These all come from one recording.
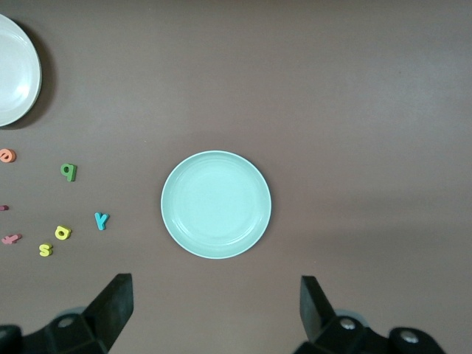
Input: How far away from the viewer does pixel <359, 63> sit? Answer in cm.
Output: 49.8
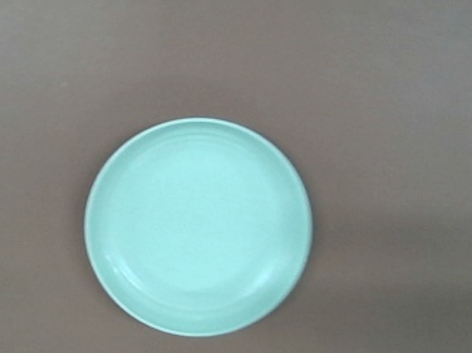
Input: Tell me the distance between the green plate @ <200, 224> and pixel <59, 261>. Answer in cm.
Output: 13.9
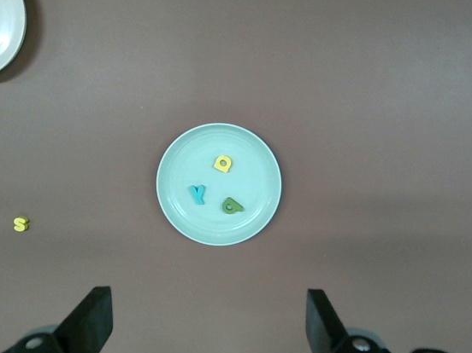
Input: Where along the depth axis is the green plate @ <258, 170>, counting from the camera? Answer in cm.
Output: 53.9
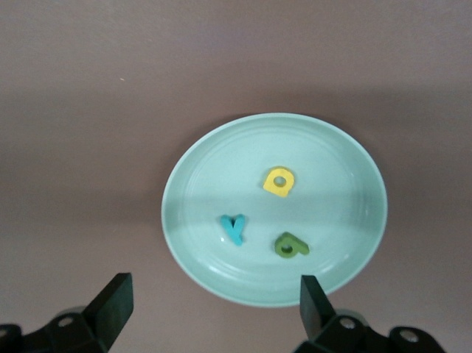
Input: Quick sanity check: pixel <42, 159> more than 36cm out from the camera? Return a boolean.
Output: false
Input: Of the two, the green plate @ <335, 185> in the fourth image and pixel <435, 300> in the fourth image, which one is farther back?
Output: pixel <435, 300> in the fourth image
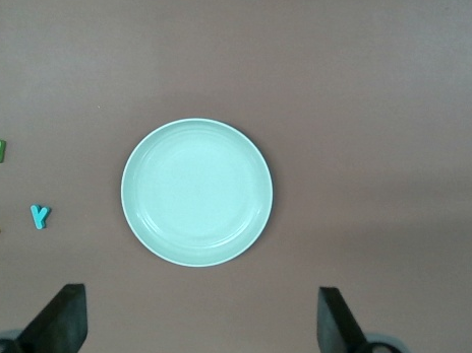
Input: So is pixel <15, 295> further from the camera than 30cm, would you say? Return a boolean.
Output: true
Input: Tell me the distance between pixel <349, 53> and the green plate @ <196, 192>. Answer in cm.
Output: 27.4
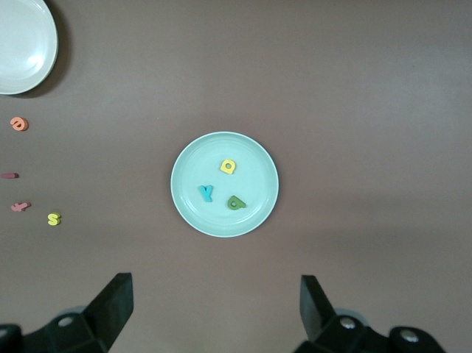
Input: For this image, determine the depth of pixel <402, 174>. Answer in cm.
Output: 53.7
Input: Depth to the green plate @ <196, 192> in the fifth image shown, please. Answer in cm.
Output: 53.8
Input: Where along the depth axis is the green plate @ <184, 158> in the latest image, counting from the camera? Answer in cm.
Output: 52.7
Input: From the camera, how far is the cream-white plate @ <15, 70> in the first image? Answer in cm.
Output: 51.5
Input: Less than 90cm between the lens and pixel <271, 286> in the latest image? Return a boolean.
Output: true
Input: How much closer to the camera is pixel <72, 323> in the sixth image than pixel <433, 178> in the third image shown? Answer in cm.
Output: 43.6
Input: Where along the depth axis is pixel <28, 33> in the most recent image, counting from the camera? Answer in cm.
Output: 51.2
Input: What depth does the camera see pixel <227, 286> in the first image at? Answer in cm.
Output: 56.0
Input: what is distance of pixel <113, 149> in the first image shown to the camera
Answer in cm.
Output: 53.4
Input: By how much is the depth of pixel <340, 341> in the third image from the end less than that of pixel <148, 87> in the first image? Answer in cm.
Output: 42.2
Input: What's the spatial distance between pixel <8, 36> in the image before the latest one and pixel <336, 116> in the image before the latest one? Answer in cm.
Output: 45.2
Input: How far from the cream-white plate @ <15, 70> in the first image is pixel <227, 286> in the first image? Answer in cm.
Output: 56.2
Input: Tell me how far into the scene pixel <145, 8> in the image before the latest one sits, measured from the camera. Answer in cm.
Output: 50.0
